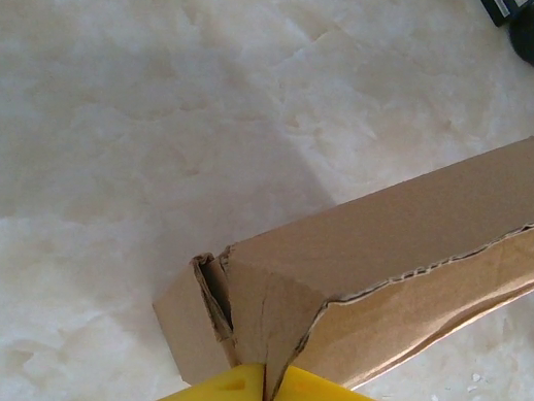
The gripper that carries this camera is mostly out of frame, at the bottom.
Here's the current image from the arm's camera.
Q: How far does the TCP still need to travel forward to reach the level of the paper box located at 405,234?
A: About 1.4 centimeters along the axis.
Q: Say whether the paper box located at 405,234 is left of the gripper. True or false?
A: False
